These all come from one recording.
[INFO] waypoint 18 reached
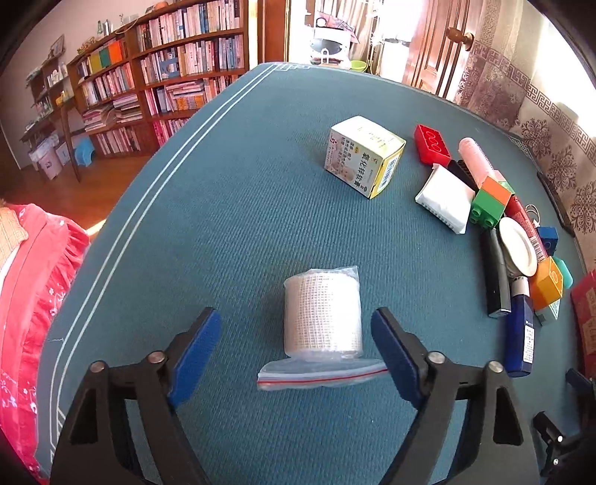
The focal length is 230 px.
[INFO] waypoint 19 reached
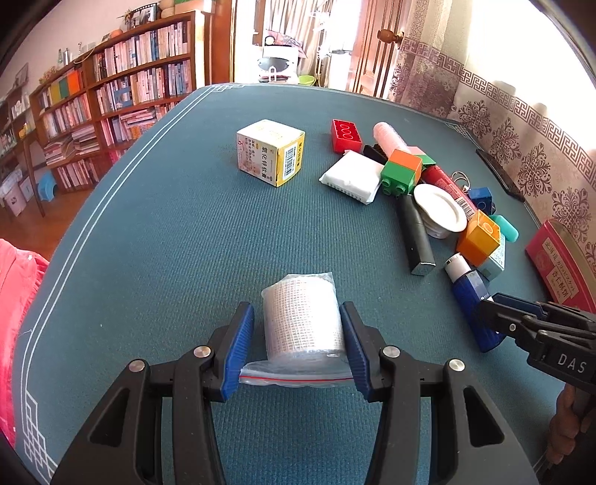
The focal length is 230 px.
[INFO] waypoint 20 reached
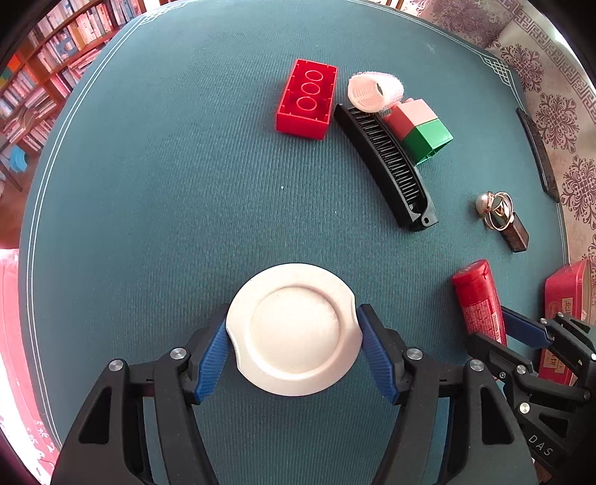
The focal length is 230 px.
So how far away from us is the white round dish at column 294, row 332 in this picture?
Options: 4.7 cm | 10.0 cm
10.0 cm
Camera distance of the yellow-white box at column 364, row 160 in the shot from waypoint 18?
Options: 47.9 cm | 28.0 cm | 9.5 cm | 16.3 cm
16.3 cm
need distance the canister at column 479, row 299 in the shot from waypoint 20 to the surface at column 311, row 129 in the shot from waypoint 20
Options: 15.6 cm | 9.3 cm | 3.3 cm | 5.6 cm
15.6 cm
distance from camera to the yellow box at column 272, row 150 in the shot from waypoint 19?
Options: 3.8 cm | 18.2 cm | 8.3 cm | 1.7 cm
18.2 cm
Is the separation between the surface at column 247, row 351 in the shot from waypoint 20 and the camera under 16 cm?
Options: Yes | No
Yes
